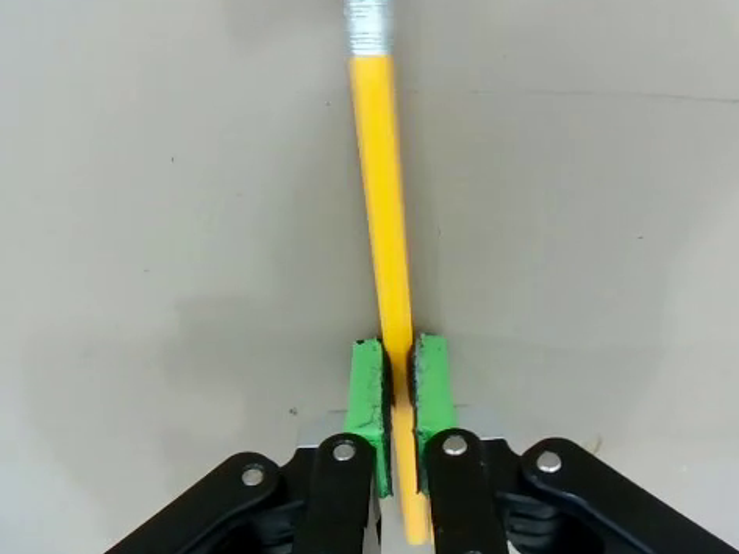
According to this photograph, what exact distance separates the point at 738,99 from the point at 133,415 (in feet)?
0.654

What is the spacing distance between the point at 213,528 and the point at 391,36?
0.098 m

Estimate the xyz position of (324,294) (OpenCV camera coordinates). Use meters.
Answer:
(-0.012, 0.004, 0.144)

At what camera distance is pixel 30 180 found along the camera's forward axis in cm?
13.0

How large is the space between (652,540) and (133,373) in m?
0.147

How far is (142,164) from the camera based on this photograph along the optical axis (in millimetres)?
127

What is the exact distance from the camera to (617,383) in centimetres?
15.9

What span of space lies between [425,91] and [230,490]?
0.290 ft

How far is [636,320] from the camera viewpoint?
0.479ft

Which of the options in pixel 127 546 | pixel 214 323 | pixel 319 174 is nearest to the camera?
pixel 127 546

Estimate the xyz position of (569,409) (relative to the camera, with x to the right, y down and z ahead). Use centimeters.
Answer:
(6.1, 4.2, 16.5)

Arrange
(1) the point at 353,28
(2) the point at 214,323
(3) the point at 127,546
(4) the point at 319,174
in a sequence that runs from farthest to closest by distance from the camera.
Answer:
(2) the point at 214,323 > (4) the point at 319,174 > (1) the point at 353,28 > (3) the point at 127,546

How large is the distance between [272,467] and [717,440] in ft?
0.544

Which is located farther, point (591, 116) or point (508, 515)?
point (591, 116)

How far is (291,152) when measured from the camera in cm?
12.4

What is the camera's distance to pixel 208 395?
0.167 metres

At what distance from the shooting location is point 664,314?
0.145 meters

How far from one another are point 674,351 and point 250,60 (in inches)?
5.55

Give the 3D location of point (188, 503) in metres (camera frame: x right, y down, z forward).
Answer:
(-0.032, 0.040, 0.091)

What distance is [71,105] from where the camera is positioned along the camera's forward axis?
0.389ft

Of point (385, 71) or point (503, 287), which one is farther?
point (503, 287)

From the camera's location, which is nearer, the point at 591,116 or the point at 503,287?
the point at 591,116

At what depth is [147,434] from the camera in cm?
17.9
